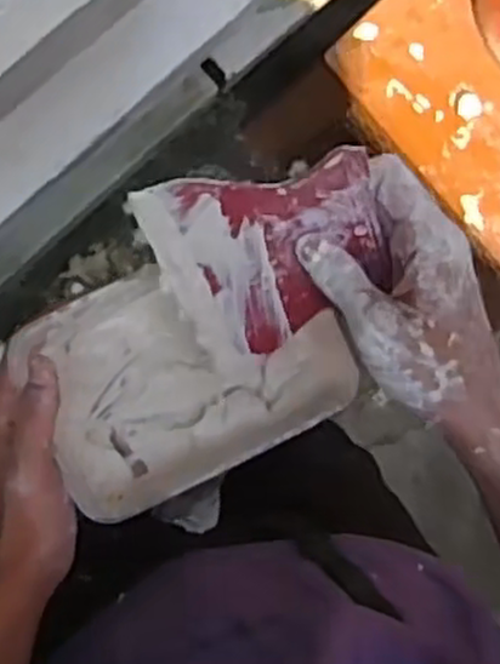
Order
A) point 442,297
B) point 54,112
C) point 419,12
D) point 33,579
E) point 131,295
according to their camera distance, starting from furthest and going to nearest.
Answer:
point 419,12 > point 54,112 > point 131,295 > point 33,579 > point 442,297

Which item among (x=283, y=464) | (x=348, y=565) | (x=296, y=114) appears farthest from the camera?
(x=296, y=114)

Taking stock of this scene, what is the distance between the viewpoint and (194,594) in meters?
0.56

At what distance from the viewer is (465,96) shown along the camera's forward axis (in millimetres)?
1131

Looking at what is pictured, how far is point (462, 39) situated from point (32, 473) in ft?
2.92

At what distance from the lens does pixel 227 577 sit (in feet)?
1.86

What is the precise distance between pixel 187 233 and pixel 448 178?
77.8cm

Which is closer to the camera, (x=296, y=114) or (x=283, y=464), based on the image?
(x=283, y=464)

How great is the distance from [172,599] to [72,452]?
0.14 metres

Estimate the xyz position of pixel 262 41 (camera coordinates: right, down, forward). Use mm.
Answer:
(14, -325, 1013)

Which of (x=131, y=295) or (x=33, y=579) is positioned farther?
(x=131, y=295)

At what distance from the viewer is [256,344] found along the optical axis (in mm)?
479

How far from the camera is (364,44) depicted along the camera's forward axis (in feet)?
3.58

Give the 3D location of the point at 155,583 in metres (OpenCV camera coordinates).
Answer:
(-0.064, 0.171, 0.597)

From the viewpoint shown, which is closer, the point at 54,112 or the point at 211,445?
the point at 211,445

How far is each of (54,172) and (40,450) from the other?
33.0 cm

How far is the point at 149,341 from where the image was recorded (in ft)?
1.70

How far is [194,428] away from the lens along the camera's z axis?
1.656 feet

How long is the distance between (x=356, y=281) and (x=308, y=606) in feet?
0.64

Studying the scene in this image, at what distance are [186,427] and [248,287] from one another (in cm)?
10.1

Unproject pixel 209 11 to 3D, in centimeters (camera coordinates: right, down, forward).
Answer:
(-3.3, -26.0, 73.4)

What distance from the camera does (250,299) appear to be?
45.7 cm

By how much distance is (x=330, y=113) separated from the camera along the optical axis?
128.0 centimetres
